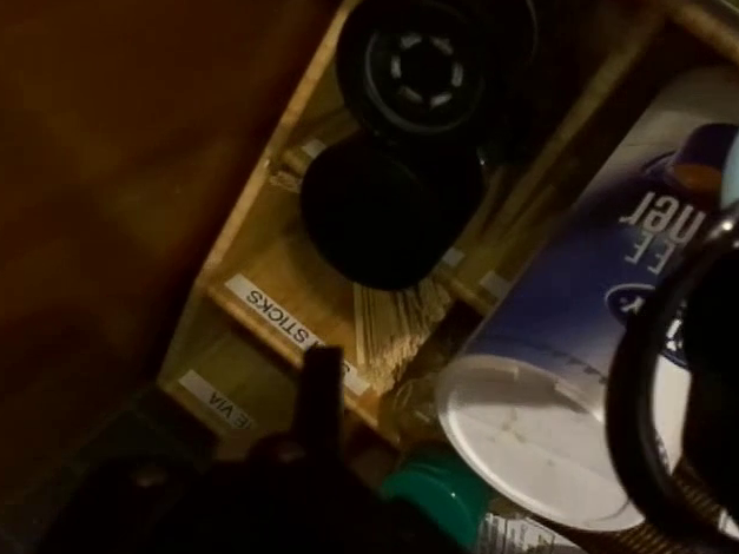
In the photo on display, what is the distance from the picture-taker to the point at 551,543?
0.379 m

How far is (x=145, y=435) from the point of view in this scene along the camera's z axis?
473mm

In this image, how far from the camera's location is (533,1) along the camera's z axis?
1.033 feet

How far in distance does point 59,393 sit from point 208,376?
0.113 meters

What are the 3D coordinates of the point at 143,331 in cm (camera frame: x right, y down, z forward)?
(-11.1, 2.7, 42.3)

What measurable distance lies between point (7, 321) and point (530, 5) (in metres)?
0.210

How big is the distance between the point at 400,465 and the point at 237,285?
0.139m

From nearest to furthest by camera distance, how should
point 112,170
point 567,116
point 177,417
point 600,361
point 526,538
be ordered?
point 600,361 → point 112,170 → point 567,116 → point 526,538 → point 177,417

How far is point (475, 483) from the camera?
12.91 inches

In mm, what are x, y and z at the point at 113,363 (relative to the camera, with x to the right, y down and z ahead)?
(-124, 42, 416)

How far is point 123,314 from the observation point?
38.3 centimetres

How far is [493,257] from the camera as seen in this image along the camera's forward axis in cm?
37.5

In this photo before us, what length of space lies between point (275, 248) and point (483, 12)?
195mm

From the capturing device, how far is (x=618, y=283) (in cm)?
27.6

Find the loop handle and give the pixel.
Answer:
(634, 401)

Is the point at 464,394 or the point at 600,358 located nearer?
the point at 600,358

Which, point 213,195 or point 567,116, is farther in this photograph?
point 213,195

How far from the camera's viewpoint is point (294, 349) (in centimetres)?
41.8
